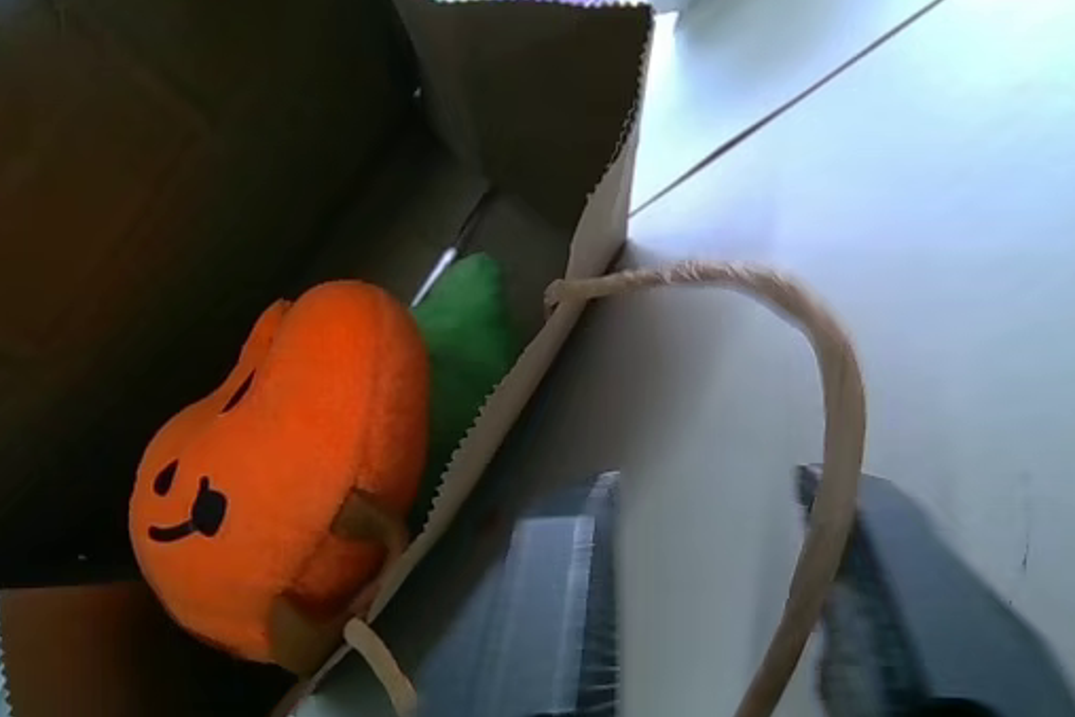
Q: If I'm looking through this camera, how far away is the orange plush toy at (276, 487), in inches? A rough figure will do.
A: 8 in
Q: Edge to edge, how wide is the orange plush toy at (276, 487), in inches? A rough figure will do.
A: 4 in
